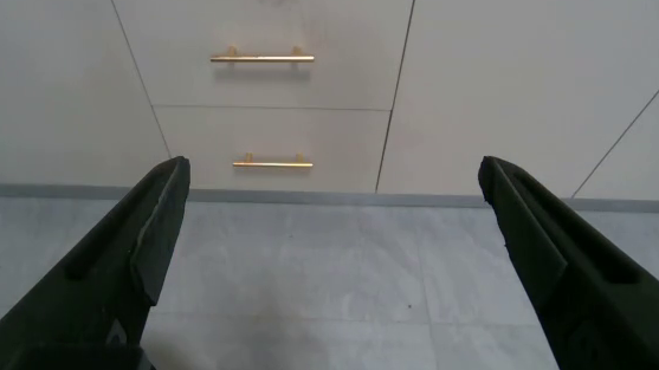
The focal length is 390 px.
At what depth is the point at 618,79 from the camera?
655mm

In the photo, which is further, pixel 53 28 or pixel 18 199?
pixel 18 199

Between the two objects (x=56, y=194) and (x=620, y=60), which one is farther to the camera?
(x=56, y=194)

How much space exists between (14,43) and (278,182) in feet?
1.765

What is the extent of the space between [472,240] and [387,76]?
0.449m

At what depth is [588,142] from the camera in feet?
2.552

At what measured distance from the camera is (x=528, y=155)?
0.798 metres

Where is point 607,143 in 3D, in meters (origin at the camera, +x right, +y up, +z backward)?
(0.539, 0.081, -0.773)

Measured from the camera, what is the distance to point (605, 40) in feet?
1.981

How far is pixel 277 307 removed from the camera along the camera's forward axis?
790 mm

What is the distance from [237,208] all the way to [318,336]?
1.184 ft

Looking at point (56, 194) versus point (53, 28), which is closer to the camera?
point (53, 28)

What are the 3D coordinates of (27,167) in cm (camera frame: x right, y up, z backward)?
(-68.8, 4.0, -83.5)

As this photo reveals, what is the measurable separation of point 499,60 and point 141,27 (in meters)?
0.570

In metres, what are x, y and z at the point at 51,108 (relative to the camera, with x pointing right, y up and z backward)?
(-0.530, 0.146, -0.698)

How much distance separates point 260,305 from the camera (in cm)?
79.2

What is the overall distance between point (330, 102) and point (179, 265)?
0.489 meters

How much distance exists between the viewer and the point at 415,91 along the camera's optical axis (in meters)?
0.676

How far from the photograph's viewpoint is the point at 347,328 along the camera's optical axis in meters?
0.772

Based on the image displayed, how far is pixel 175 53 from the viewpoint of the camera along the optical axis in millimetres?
613

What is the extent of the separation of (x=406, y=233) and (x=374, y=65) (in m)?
0.416
